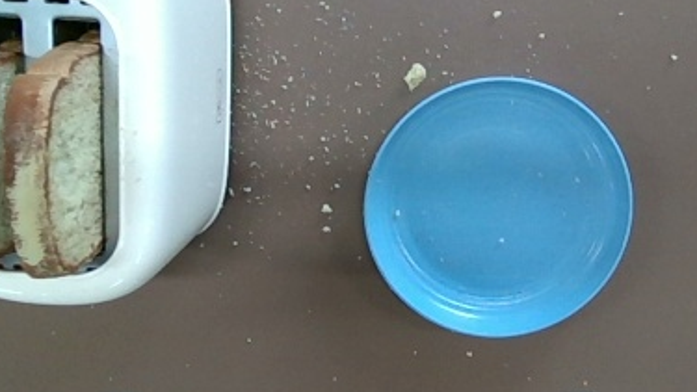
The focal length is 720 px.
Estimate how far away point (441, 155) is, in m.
0.54
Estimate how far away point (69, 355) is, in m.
0.57
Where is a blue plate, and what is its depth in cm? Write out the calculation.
Pixel: (497, 199)
Edges: (365, 207), (632, 207)
Size in pixels = 632 - 365 = 267 px
Real size ≈ 19.8 cm
Depth = focal length · real size / size in pixels = 720 · 19.8 / 267 = 53.4 cm
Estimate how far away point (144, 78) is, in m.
0.38
